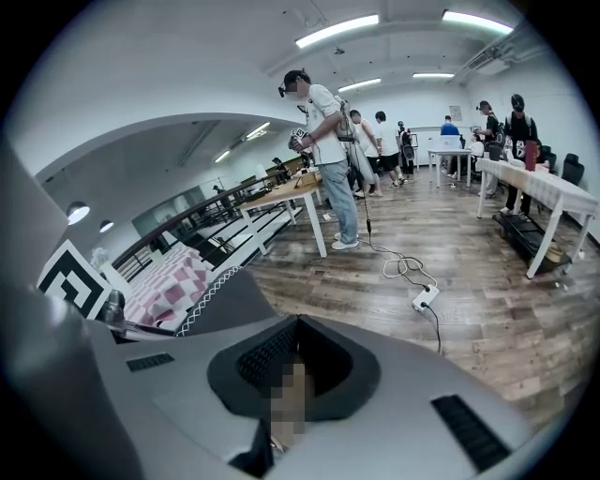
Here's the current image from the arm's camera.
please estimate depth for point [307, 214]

It's about 2.84 m away.

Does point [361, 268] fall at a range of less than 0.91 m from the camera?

no

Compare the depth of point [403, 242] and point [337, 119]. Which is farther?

Point [403, 242], by depth.

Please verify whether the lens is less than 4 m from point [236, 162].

no

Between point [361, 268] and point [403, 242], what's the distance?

About 0.58 m apart.

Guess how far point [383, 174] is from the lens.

3.99 m.

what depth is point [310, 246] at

Looks like 1.78 m.

